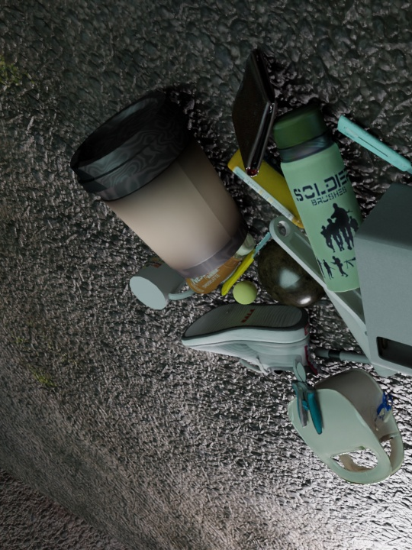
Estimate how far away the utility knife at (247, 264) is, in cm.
112.8
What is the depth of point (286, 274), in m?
1.046
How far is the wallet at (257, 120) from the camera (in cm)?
86.6
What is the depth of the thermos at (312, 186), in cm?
88.4
